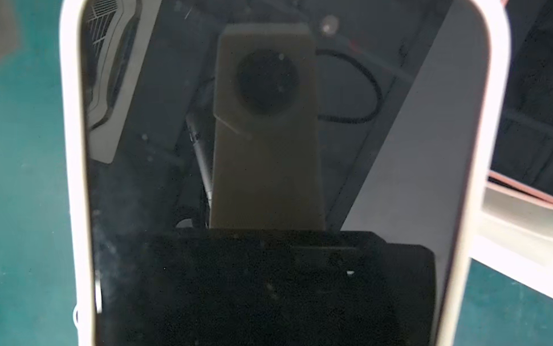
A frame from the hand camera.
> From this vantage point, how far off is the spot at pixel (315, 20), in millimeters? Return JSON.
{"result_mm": 73}
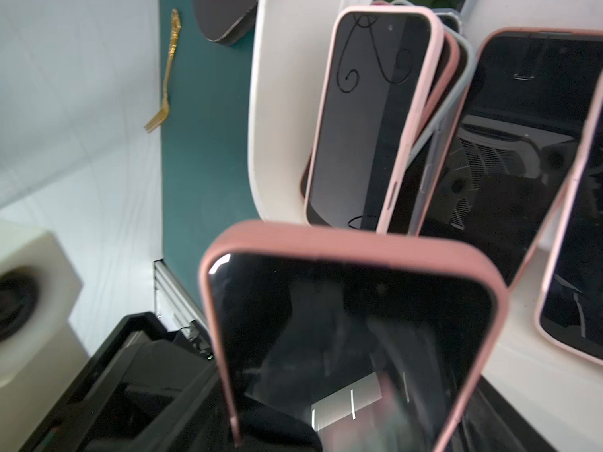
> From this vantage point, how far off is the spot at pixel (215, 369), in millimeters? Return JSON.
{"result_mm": 79}
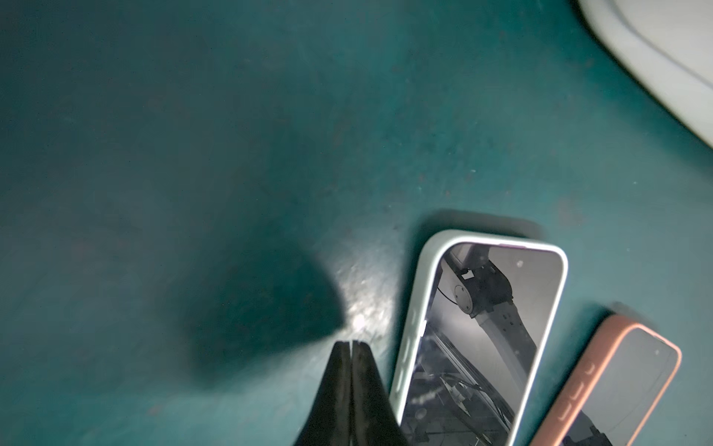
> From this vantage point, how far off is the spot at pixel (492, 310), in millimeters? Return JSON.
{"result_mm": 112}
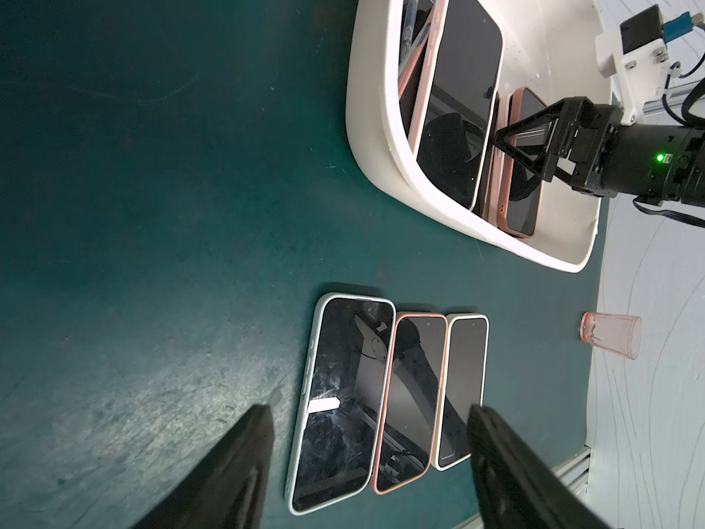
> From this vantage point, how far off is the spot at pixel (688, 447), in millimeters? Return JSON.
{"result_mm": 504}
